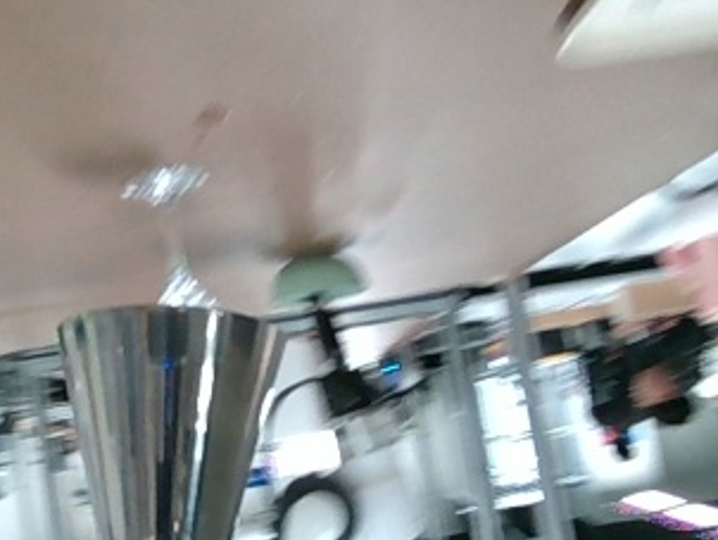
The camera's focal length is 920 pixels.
What is the Euclidean distance between pixel (101, 203) and the cup at (165, 424)? Reply in plain English. -> From pixel (101, 203) to the cup at (165, 424) it is 0.658 m.
Let me know the depth of pixel (15, 34). Reply in plain English. -> From where the picture was taken, pixel (15, 34) is about 0.424 m away.
What's the length of the vector from pixel (517, 281) to pixel (112, 143)? Reply in plain English. -> Measured point to point, pixel (517, 281) and pixel (112, 143) are 1.437 m apart.
How far back from the lens is pixel (112, 143)? Reply in plain English. -> Pixel (112, 143) lies at roughly 0.617 m from the camera.
